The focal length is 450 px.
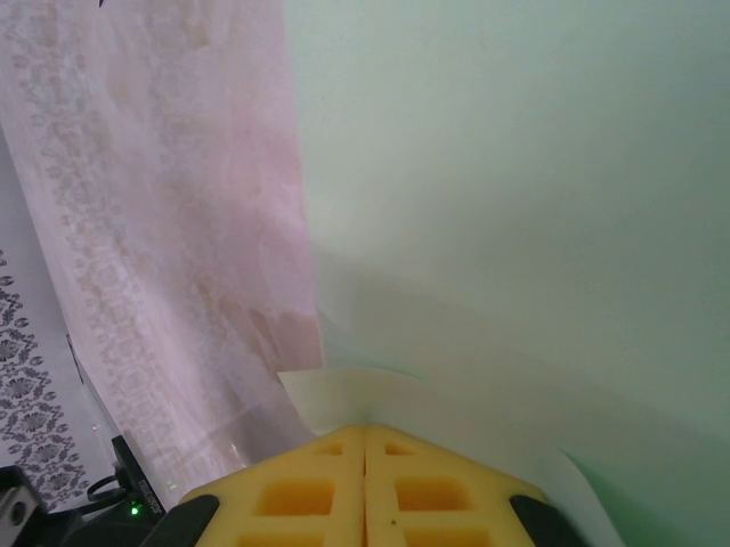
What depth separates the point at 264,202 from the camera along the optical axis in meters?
0.099

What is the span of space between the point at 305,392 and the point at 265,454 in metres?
0.059

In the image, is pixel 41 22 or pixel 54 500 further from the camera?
pixel 54 500

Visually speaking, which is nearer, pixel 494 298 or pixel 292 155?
pixel 494 298

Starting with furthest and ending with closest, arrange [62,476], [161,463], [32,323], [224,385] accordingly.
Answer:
[62,476] > [32,323] > [161,463] > [224,385]

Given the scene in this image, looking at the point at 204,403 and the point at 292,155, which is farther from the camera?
the point at 204,403

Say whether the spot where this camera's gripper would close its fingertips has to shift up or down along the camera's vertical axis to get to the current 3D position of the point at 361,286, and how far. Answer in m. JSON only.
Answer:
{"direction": "up", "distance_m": 0.034}

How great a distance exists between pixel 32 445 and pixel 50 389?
8.7cm

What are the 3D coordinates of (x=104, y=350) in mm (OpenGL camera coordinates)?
(-204, -56, -348)

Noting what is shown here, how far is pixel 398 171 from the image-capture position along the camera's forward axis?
67 mm

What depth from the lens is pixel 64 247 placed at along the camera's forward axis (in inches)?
13.73

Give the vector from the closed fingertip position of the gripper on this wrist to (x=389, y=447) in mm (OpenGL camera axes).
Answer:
(4, 5, 13)

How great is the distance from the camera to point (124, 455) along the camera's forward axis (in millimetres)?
407

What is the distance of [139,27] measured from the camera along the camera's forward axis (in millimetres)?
122

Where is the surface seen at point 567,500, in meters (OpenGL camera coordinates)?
(0.027, -0.030, -0.060)

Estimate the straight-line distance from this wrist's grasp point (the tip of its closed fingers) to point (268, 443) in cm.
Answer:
5.9

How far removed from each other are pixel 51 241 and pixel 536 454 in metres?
0.455

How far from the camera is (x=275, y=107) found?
3.38 inches

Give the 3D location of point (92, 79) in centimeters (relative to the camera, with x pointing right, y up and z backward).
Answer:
(-10.2, 7.5, -16.7)

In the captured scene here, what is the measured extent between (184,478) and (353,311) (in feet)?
0.767

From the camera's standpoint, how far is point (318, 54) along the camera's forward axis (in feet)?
0.238

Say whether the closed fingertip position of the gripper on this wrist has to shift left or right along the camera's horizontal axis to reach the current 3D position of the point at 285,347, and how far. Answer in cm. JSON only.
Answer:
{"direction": "left", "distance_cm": 2.1}

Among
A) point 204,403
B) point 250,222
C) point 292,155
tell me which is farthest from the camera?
point 204,403

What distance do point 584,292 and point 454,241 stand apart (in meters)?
0.019

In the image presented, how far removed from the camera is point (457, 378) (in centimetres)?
6.9

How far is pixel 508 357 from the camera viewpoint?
61 millimetres

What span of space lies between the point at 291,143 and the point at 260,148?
0.038ft
